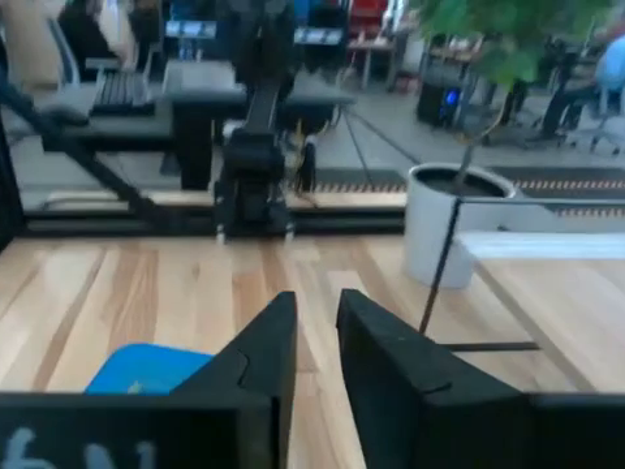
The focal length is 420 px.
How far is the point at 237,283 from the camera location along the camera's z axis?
1.816 feet

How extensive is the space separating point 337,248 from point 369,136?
390.9cm

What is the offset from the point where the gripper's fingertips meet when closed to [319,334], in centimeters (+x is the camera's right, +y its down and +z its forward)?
(0.6, 9.5, 37.3)

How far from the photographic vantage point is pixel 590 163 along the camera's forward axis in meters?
4.288

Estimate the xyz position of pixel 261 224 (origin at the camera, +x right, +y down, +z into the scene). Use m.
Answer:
(-0.082, -0.015, 0.659)

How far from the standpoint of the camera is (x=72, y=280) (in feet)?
1.697

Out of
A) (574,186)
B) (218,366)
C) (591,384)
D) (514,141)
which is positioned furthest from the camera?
(514,141)

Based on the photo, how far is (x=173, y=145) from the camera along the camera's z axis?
97.0 cm

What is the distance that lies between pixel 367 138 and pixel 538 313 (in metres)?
4.151

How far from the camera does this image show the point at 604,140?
493.2 centimetres

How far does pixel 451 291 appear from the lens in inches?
23.21

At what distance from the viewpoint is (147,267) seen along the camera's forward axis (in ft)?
1.844

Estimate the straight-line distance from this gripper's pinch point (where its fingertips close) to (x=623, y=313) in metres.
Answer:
0.303

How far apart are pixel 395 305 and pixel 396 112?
5091mm

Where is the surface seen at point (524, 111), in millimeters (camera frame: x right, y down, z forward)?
(2357, -1378, 4906)

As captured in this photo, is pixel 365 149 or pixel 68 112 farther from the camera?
pixel 365 149

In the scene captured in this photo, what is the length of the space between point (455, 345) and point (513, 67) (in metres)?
0.299

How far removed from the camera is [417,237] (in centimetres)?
57.6

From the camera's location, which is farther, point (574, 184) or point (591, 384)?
point (574, 184)

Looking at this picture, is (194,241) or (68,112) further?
(68,112)

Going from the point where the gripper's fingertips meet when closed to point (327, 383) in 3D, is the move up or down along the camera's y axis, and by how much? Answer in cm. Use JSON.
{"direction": "down", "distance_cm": 12.9}

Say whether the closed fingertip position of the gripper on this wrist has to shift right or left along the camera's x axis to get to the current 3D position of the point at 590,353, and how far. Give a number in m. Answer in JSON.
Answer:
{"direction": "right", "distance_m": 0.171}

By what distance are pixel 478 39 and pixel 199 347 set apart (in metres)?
0.425

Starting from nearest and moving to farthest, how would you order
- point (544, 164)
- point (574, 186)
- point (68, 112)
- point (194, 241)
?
point (194, 241), point (68, 112), point (574, 186), point (544, 164)

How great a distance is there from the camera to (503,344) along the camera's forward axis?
0.501m

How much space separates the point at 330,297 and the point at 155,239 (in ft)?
0.940

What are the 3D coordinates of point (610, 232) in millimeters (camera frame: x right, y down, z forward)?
(291, -2, 435)
